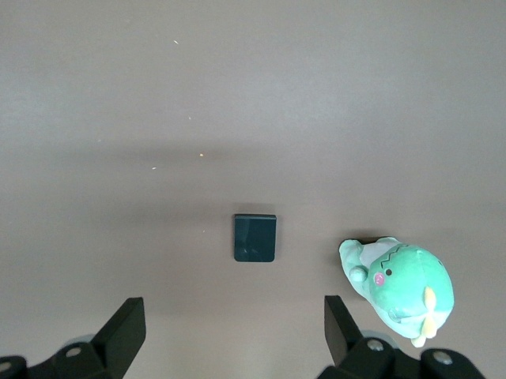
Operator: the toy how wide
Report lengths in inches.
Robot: Probably around 4in.
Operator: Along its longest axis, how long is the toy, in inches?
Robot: It's about 6in long.
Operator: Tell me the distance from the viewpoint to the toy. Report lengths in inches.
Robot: It's roughly 15in from the lens.
